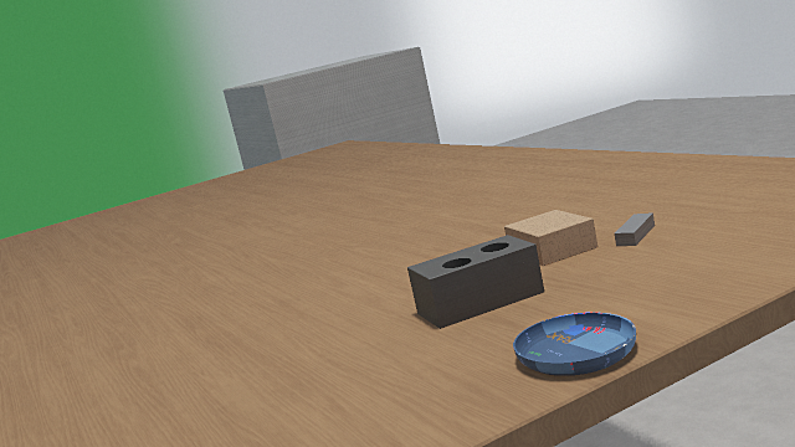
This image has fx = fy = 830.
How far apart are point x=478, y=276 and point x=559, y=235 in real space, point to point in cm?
About 15.3 centimeters.
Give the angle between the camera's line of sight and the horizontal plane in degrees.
About 13°.
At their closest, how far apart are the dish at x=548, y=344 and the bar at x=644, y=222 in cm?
About 22.3 centimeters.
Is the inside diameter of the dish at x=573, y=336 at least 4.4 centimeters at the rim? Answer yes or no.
Yes.
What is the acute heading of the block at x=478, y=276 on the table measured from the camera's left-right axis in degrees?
About 21°.
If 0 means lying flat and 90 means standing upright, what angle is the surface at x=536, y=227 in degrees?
About 1°.
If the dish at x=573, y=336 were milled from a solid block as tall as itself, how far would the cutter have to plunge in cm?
About 1.3 centimeters.
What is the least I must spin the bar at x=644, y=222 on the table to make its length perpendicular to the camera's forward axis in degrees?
About 57°.
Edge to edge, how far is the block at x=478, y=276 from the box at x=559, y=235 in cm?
About 4.4 centimeters.
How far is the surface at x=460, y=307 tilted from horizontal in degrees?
About 90°.
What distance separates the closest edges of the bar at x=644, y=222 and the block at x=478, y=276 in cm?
About 12.7 centimeters.
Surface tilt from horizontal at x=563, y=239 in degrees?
About 90°.
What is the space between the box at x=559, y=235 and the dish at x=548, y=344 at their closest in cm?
About 19.2 centimeters.
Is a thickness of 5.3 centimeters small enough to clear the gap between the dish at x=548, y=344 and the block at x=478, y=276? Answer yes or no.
Yes.
